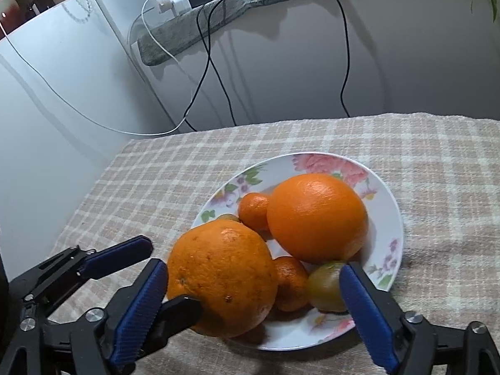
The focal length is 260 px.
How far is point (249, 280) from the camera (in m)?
0.126
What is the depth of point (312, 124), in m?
0.324
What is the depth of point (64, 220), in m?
0.416
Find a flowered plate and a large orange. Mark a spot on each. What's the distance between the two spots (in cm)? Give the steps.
Flowered plate: at (308, 328), depth ≈ 14.3 cm
Large orange: at (317, 217), depth ≈ 15.3 cm
Gap in the image plane ≈ 7.0 cm
Depth gap = 15.3 - 14.3 = 1.0 cm
Distance = √(gap in the image plane² + depth gap²) = √(7.0² + 1.0²) = 7.1 cm
